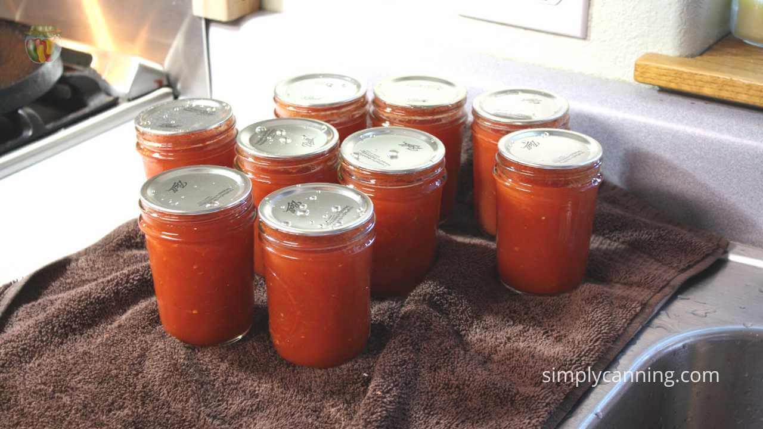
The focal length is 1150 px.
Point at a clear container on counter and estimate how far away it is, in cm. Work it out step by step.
Location: (318, 271)
Edges: (315, 183), (320, 366)
Apparent span = sqrt((320 - 315)^2 + (366 - 183)^2) = 183 px
Physical span ≈ 11.5 cm
Distance from the camera = focal length * physical span / apparent span = 1150 * 11.5 / 183 = 72.3 cm
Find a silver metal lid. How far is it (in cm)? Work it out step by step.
Location: (316, 209)
Edges: (259, 211), (372, 208)
Apparent span = sqrt((372 - 259)^2 + (211 - 208)^2) = 113 px
Physical span ≈ 7.1 cm
Distance from the camera = focal length * physical span / apparent span = 1150 * 7.1 / 113 = 72.3 cm
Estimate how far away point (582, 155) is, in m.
0.78
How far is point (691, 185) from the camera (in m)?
0.86
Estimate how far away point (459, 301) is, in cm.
79.0
